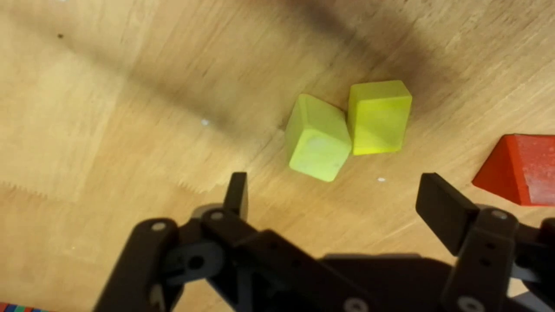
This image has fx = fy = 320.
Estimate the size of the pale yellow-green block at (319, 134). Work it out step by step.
Physical span ~ 4.2 cm
Endpoints: (305, 174), (331, 105)
Apparent span = sqrt((331 - 305)**2 + (174 - 105)**2) = 74 px
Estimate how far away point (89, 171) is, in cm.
21.2
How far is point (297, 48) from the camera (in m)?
0.159
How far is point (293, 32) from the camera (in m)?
0.154
